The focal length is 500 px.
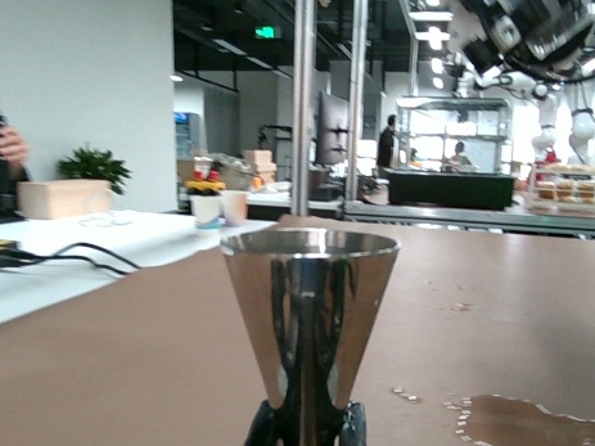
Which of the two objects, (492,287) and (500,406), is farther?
(492,287)

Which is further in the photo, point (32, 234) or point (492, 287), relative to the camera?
point (32, 234)

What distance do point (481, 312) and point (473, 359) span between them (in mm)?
155

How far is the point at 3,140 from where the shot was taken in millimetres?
1302

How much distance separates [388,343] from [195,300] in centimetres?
25.9

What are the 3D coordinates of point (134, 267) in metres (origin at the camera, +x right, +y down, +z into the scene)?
(-0.251, 0.071, 0.792)

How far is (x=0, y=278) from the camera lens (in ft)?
2.391

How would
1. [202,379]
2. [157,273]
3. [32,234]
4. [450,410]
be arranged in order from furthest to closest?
[32,234] → [157,273] → [202,379] → [450,410]

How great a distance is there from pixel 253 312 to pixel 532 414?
31.9 centimetres

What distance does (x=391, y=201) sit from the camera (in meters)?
1.922

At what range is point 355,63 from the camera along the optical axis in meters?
1.909

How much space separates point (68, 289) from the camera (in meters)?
0.673

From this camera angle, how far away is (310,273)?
10.5 centimetres

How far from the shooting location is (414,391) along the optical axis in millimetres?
383

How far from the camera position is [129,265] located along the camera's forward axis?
80.5 centimetres

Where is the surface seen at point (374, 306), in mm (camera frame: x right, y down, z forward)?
(18, 20, 115)

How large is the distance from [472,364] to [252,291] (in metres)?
0.383

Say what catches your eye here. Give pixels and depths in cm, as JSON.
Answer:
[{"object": "jigger", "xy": [309, 332], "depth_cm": 11.0}]
